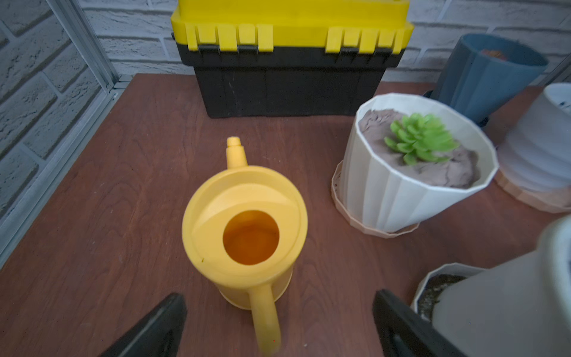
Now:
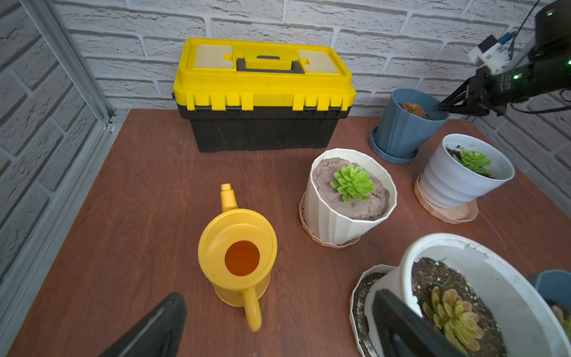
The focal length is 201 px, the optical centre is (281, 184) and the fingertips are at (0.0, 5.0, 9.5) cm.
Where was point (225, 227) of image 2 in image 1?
[227, 188]
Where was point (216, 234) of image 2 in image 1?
[212, 199]
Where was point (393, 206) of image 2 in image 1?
[490, 172]
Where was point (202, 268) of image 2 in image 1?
[186, 248]
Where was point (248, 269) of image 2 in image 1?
[260, 256]
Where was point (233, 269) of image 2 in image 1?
[236, 254]
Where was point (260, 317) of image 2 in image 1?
[277, 328]
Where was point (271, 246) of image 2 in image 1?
[297, 221]
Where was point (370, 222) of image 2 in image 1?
[459, 191]
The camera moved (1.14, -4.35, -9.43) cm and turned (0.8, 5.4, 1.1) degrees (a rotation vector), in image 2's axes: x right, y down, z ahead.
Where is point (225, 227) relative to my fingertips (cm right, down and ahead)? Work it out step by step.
In image 1: (227, 188)
Lens distortion: small, but non-square pixels can throw off triangulation
Estimated depth: about 25.4 cm
Right of the camera: about -7.0 cm
Down from the camera: about 5.1 cm
From the fingertips = (right, down, depth) - fingertips = (-7.0, 5.1, 25.4) - (0.0, 5.0, 9.5) = (-7.0, 0.1, 15.9) cm
Between the fingers? no
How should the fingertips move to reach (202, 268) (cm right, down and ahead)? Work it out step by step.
In image 1: (186, 248)
Lens distortion: small
With the camera's turn undone = (186, 248) rotated by (-0.8, -5.4, -1.1) degrees = (163, 257)
Disparity in x = 163 - 202 = -39 px
Pixels from centre = 163 - 281 = -118 px
Depth = (focal length * move right - pixels from centre * move ahead) / disparity = (201 * 1.14 - (-118) * (-9.43)) / (-39) = (229.14 - 1112.74) / (-39) = -883.6 / (-39) = 22.7 cm
Right of the camera: about -8.8 cm
Down from the camera: about 8.9 cm
From the fingertips = (right, down, depth) - fingertips = (-8.8, 8.9, 22.7) - (0.0, 5.0, 9.5) = (-8.8, 3.9, 13.2) cm
Between the fingers? no
